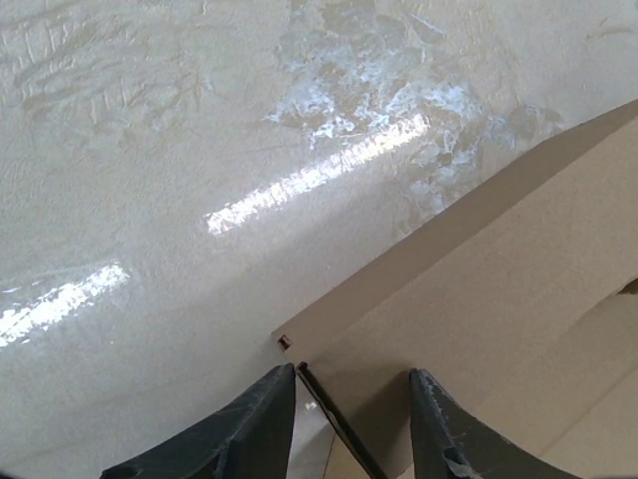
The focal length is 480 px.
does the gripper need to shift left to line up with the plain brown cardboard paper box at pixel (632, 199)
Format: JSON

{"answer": false}

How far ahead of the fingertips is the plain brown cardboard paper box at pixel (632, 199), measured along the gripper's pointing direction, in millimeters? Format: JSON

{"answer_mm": 57}

